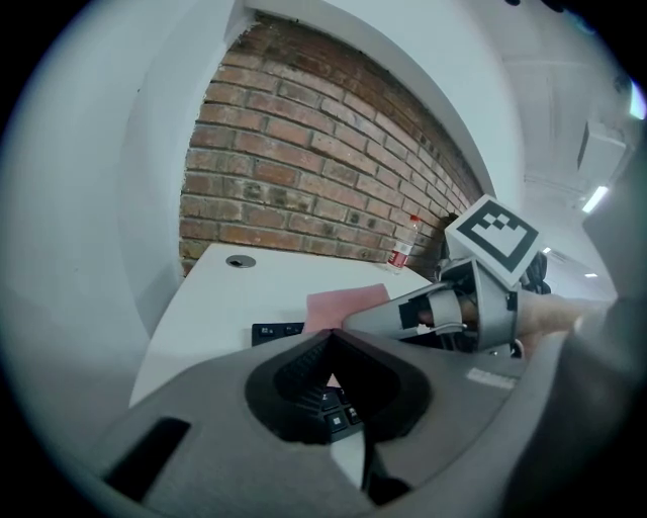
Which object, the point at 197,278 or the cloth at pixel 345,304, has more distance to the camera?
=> The point at 197,278.
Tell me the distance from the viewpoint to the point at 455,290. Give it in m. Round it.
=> Around 0.09m.
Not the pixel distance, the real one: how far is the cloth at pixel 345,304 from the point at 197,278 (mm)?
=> Around 254mm.
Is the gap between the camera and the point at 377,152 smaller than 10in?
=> Nope.
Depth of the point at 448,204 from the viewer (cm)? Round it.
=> Around 70cm.
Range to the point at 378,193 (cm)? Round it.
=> Around 50cm.
